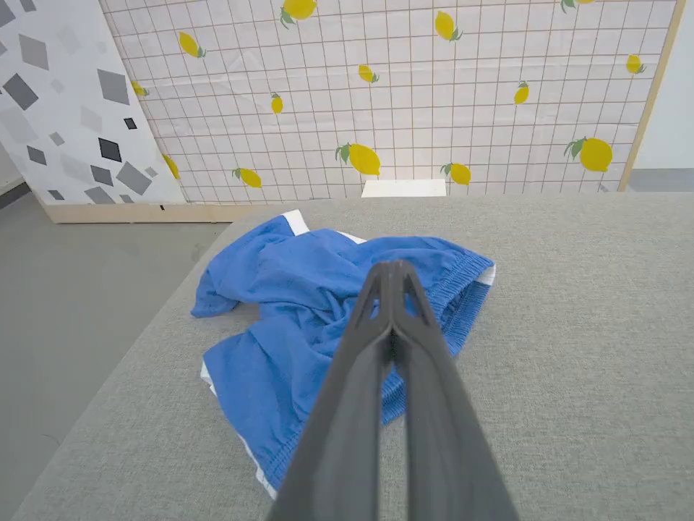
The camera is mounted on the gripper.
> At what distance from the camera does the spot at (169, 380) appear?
Roughly 0.290 meters.
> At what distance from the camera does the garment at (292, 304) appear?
Roughly 0.256 meters.
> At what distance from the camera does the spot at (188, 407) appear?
Roughly 0.265 meters.
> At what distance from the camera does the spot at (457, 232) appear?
Roughly 0.365 meters.
